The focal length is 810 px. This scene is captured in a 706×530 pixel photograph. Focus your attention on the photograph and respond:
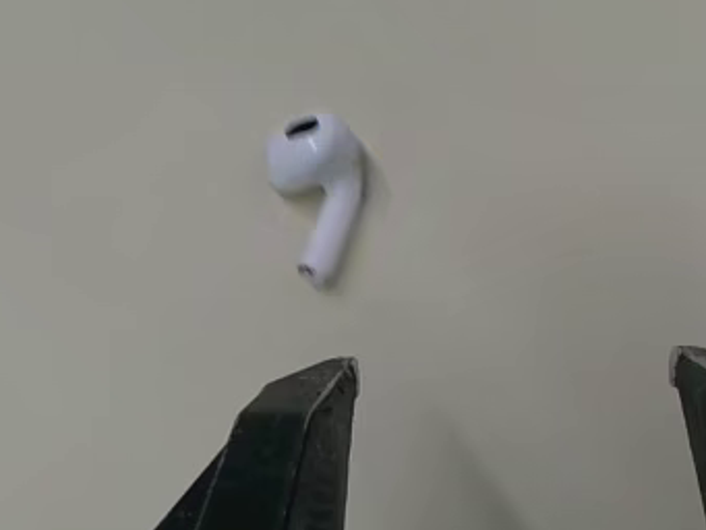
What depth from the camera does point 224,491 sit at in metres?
0.069

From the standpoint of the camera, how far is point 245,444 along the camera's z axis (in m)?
0.073

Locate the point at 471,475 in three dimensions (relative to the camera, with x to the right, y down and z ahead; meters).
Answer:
(0.019, 0.034, 0.127)

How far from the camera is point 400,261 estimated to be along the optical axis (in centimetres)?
15.3

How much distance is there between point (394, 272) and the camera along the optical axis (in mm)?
153

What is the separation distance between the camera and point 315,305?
0.151 m

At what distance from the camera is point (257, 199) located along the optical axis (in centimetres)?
15.9

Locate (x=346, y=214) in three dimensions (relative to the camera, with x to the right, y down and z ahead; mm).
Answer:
(-1, -9, 154)

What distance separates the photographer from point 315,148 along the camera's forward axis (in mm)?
157

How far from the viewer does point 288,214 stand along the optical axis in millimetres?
157

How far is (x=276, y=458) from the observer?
7.1 cm
